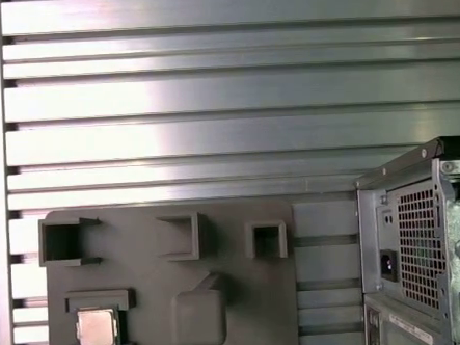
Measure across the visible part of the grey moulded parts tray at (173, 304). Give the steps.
True span: about 21.6 cm
Edge pixels: (49, 332), (296, 316)
Span in the image = sqrt((296 - 49)^2 + (332 - 316)^2) = 248 px
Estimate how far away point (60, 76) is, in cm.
37.2
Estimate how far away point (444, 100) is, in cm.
37.9
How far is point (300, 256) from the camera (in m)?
0.370
